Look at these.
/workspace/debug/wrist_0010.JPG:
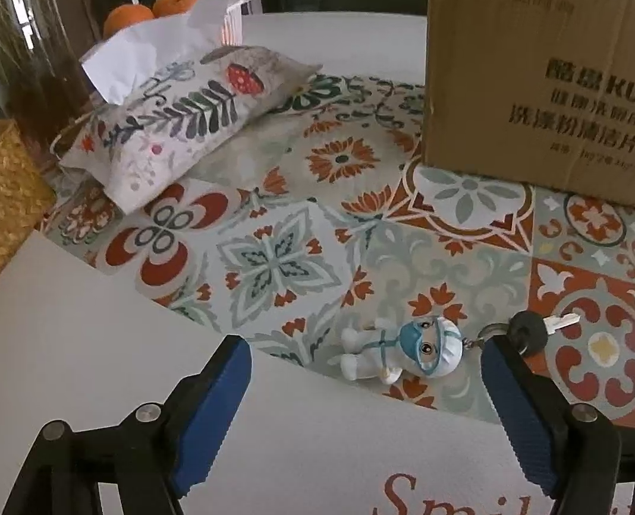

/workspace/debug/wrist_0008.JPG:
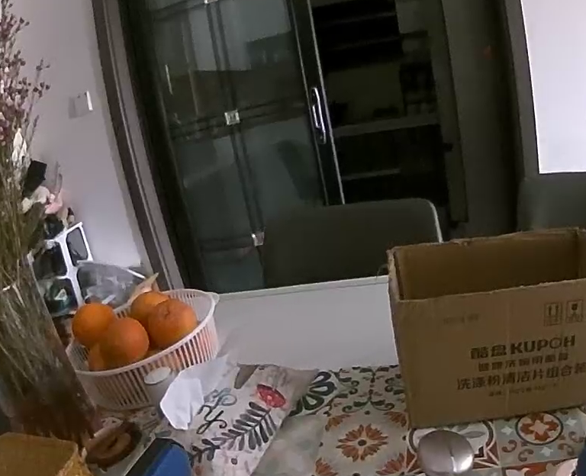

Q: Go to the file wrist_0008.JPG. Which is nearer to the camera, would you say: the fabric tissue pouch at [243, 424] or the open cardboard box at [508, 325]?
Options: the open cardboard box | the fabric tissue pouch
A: the open cardboard box
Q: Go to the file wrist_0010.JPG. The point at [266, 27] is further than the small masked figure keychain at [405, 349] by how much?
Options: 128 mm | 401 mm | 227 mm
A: 401 mm
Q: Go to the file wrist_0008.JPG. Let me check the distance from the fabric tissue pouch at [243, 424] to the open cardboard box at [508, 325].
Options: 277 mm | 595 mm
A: 277 mm
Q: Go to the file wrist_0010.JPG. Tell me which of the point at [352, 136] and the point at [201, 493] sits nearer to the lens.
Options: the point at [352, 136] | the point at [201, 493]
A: the point at [201, 493]
